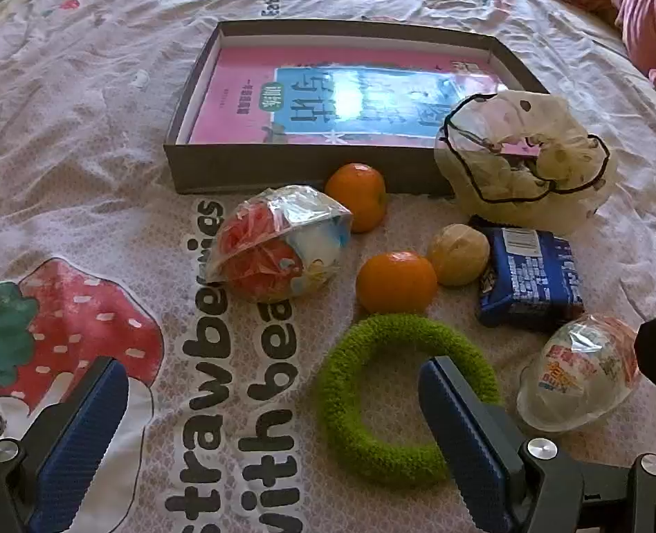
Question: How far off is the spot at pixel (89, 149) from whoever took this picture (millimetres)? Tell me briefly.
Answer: It's 273 mm away.

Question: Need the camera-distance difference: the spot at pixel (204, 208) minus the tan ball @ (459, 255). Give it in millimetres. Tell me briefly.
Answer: The spot at pixel (204, 208) sits 43 mm further back.

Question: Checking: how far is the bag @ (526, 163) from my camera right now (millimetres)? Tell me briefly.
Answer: Looks like 240 mm.

